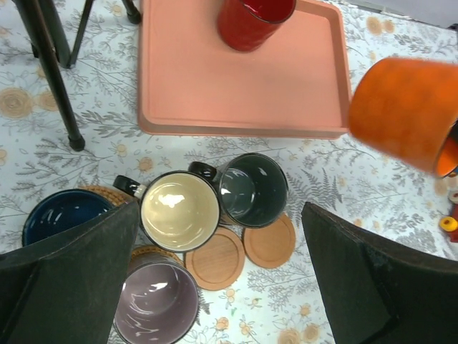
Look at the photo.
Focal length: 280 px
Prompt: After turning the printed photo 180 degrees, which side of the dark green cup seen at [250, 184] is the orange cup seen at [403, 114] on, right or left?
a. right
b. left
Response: b.

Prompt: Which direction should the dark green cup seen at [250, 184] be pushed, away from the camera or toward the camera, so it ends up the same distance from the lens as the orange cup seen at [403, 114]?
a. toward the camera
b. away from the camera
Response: a.

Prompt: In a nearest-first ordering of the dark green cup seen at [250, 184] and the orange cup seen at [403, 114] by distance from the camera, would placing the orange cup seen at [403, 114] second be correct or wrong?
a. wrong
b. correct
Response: a.

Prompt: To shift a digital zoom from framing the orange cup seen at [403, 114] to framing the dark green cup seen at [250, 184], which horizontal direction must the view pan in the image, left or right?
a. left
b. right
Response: a.

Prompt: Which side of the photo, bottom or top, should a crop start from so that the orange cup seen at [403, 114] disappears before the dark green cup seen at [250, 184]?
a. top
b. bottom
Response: a.

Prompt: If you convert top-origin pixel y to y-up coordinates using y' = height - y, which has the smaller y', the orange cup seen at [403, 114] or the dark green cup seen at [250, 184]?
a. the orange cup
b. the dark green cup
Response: b.

